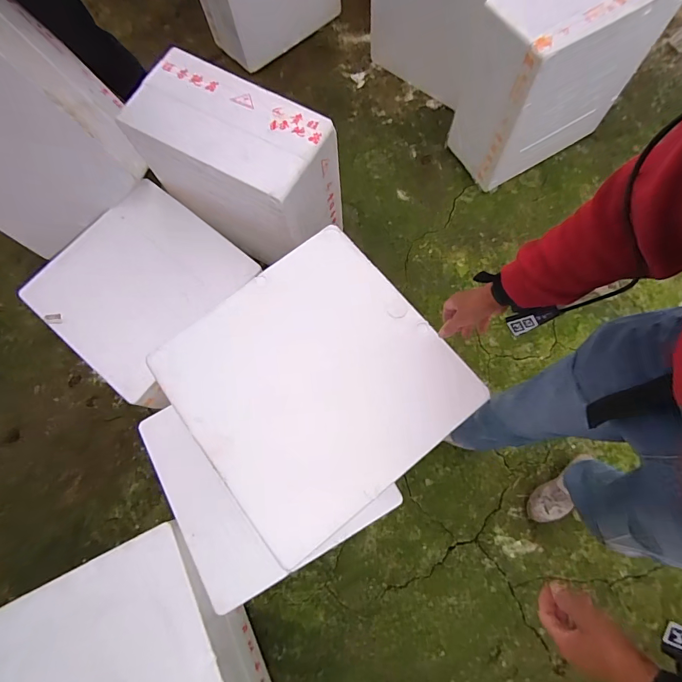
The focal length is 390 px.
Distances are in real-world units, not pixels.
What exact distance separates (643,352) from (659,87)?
5.372ft

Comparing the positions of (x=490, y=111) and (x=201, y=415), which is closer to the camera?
(x=201, y=415)

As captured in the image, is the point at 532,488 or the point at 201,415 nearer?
the point at 201,415

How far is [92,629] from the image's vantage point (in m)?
0.833

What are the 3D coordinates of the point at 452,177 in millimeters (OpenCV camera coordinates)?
(395, -580, 1402)

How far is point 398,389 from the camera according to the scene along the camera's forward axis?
2.407 ft

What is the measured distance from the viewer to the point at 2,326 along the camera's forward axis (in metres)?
1.352

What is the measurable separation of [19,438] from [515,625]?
5.122 feet

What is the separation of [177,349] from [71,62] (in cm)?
89.1

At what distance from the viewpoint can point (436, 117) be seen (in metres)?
1.482

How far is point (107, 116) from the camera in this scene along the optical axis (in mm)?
1049

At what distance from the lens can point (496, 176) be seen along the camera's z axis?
1303 mm

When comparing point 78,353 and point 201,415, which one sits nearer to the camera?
point 201,415

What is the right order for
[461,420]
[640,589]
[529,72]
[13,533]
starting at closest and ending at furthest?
1. [461,420]
2. [529,72]
3. [640,589]
4. [13,533]

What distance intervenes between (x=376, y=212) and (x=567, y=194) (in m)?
0.669

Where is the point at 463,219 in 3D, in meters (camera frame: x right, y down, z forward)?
(0.423, -0.420, 1.363)

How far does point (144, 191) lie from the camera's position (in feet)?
3.763

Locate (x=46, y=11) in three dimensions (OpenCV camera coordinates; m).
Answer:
(-0.733, -0.823, 0.984)

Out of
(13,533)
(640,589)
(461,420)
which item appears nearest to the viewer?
(461,420)

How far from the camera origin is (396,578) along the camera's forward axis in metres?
1.069

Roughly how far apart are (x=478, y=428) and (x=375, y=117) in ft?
4.048

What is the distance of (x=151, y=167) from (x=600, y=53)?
1218 millimetres

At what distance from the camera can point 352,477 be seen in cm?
68.1
